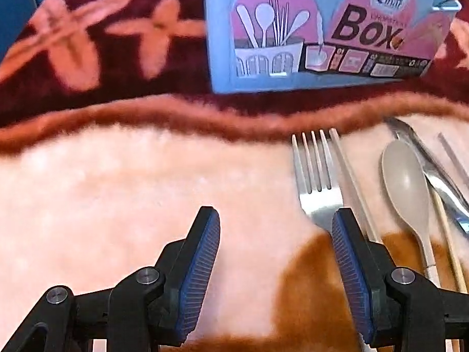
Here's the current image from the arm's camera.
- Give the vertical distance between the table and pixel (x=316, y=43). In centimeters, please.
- 3.8 cm
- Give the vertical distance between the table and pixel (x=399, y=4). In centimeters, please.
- 6.9 cm
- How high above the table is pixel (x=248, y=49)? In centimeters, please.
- 3.3 cm
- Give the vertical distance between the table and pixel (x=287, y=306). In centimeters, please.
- 0.0 cm
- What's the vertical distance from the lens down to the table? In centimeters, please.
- 15.8 cm
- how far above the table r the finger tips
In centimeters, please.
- 3.3 cm
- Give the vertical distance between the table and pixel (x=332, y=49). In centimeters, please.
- 3.2 cm
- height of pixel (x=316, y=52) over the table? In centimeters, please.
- 3.0 cm
